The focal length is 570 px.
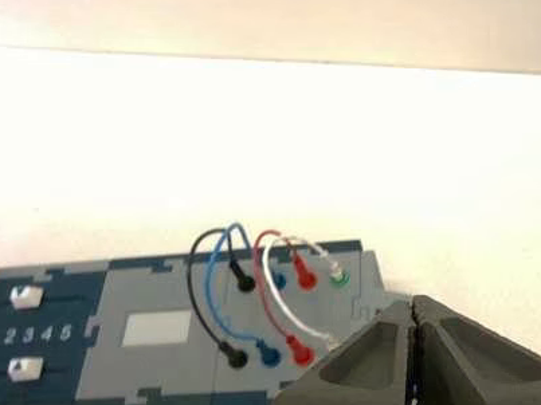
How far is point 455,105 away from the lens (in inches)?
22.57

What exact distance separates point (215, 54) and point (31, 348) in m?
0.403

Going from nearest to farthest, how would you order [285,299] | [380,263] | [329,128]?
[285,299] < [380,263] < [329,128]

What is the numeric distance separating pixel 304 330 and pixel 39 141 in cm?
45.7

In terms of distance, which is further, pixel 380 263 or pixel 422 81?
pixel 422 81

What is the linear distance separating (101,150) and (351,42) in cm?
29.9

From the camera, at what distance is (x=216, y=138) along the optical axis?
0.637 m

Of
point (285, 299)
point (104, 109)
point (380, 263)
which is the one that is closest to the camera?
point (285, 299)

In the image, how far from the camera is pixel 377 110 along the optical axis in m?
0.599

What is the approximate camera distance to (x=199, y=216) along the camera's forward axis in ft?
1.905

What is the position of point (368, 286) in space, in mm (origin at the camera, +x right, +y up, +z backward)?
(69, -59, -392)

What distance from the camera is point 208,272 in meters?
0.431

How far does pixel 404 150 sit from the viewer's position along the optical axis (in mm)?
558

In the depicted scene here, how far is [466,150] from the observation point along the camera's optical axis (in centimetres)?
53.7

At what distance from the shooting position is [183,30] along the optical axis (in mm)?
699

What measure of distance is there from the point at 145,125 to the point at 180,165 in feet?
0.274

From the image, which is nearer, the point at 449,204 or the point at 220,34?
the point at 449,204

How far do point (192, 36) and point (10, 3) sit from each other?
23.2 cm

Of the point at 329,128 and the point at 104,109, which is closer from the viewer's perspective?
the point at 329,128

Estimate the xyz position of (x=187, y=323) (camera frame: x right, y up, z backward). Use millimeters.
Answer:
(-56, -86, -416)

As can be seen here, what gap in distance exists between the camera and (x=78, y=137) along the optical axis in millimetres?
698

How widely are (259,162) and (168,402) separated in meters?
0.280

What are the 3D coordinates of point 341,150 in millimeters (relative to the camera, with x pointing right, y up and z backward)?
(74, 52, -580)
